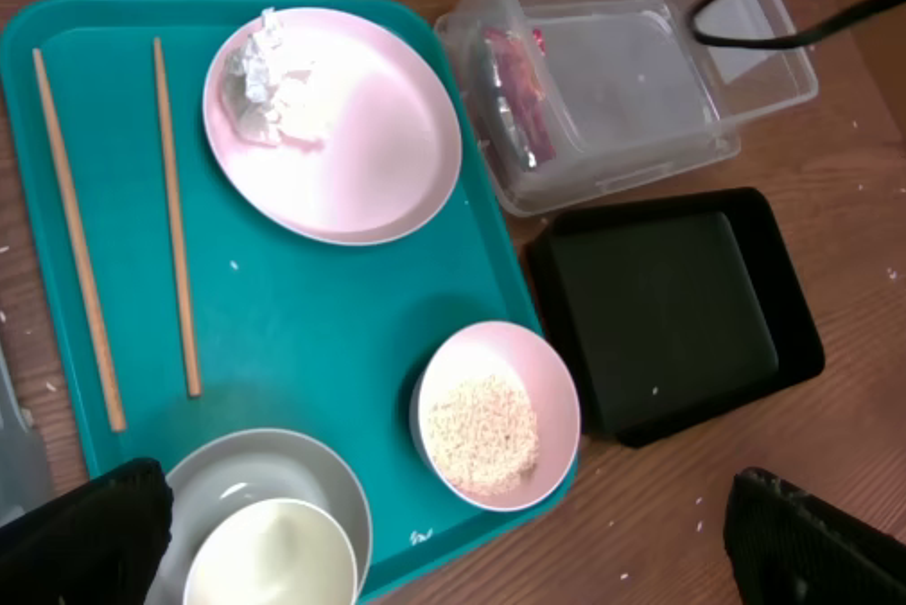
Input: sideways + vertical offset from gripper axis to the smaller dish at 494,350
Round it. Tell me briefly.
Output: It's 0.03 m right and 0.16 m down.
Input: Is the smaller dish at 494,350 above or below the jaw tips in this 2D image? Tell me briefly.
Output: The smaller dish at 494,350 appears above the jaw tips in the 2D image.
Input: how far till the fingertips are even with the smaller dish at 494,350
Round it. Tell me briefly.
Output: 0.28 m from the fingertips.
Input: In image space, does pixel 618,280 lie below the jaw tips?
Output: No.
